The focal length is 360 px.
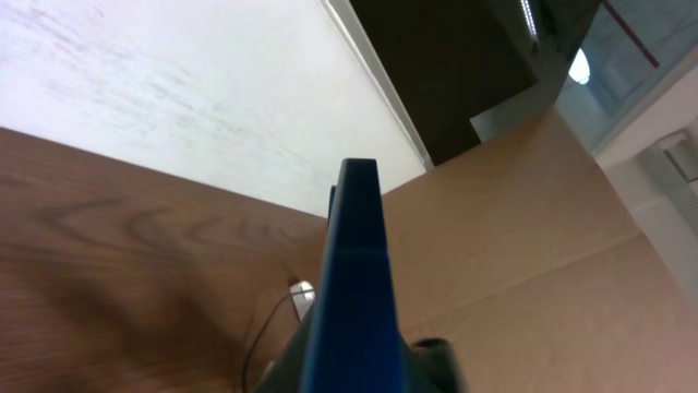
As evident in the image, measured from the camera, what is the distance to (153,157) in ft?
1.74

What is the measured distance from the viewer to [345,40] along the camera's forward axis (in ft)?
1.55

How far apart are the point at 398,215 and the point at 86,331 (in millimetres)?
880

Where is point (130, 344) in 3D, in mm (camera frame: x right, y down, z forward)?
(-249, 166, 394)

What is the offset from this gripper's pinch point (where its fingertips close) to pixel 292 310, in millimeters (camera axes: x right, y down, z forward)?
(-122, 202, 640)

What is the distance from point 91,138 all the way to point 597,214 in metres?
1.08

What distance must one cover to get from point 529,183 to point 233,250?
80.5 centimetres

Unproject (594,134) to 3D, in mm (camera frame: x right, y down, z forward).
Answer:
(2099, -537, 3032)

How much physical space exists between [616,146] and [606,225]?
211.8 cm

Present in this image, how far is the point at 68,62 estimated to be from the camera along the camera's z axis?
0.34 metres

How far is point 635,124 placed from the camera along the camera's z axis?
7.457 ft

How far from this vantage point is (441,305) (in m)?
1.03

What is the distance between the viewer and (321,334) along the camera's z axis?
0.06 metres

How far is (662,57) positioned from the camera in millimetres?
2508

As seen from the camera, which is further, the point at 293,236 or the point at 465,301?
the point at 465,301

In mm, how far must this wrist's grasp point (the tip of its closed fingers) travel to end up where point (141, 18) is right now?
371

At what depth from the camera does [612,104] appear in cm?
301.5

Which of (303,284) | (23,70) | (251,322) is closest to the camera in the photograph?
(23,70)

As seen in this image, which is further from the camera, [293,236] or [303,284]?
[293,236]

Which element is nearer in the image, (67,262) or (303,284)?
(67,262)

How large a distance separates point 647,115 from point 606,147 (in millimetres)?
414

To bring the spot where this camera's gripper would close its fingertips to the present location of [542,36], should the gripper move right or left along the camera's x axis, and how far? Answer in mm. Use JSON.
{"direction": "right", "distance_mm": 423}

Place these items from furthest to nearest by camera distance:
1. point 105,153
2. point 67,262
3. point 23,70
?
point 105,153
point 67,262
point 23,70

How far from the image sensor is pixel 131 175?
51.2cm

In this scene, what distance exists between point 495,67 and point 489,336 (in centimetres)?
69.6

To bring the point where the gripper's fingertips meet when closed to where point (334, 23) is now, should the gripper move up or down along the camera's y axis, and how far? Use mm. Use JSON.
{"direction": "up", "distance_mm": 249}

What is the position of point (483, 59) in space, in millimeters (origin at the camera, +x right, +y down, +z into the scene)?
(282, -294, 755)
